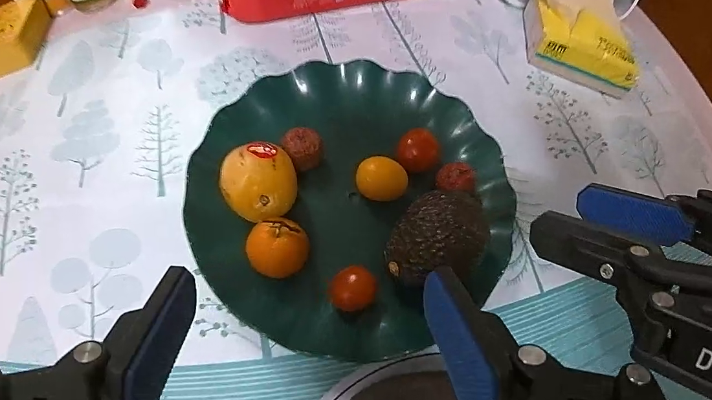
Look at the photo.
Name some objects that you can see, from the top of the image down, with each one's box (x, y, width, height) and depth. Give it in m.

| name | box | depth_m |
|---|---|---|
| green scalloped plate | [184, 60, 332, 302] | 0.332 |
| red cherry tomato | [395, 128, 46, 45] | 0.287 |
| orange fruit | [219, 142, 78, 80] | 0.250 |
| orange fruit | [355, 156, 53, 45] | 0.271 |
| dark brown avocado | [384, 190, 105, 97] | 0.225 |
| orange fruit | [245, 217, 64, 62] | 0.244 |
| red cherry tomato | [328, 265, 49, 47] | 0.239 |

